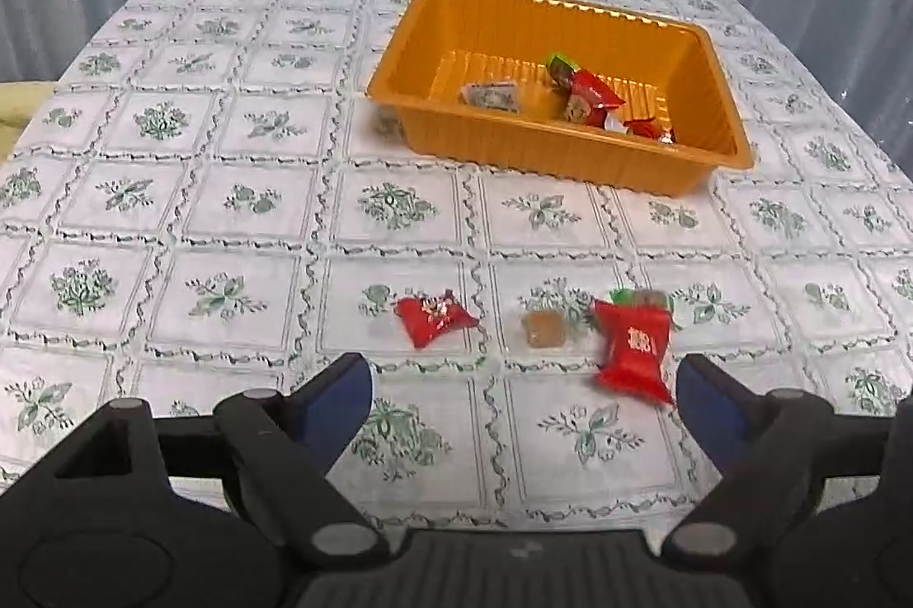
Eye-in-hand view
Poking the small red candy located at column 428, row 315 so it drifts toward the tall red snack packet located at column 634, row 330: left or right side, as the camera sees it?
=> Left.
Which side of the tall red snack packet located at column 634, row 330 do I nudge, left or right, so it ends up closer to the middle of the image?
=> Right.
